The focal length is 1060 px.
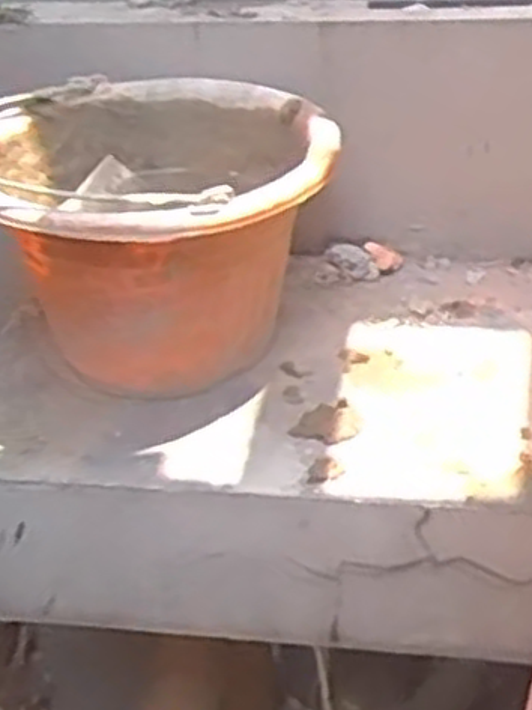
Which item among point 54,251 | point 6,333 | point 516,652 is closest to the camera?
point 54,251

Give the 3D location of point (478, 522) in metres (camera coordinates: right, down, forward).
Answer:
(0.124, 0.097, 0.622)

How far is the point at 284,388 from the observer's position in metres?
0.717

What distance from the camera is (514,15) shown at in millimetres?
744

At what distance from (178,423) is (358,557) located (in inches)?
5.68

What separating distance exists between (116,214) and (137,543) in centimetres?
20.8

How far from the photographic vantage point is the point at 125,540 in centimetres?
67.1

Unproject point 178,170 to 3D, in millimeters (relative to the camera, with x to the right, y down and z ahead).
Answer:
(-65, -136, 771)

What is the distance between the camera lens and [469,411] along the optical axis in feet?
2.263

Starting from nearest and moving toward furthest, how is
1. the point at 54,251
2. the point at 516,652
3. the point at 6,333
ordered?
the point at 54,251
the point at 516,652
the point at 6,333

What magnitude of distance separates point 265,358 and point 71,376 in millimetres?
133

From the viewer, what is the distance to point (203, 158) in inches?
30.25

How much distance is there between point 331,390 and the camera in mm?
718

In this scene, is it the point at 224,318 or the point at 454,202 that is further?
the point at 454,202

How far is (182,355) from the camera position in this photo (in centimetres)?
70.1

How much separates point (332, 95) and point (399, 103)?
50mm

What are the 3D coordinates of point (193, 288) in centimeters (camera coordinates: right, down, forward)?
(-4.5, -4.2, 65.9)

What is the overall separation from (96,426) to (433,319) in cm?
26.1

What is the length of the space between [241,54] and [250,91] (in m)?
0.034

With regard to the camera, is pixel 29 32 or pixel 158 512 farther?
pixel 29 32

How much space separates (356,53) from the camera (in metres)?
0.775

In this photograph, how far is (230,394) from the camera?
0.716 m

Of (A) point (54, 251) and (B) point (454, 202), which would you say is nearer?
(A) point (54, 251)
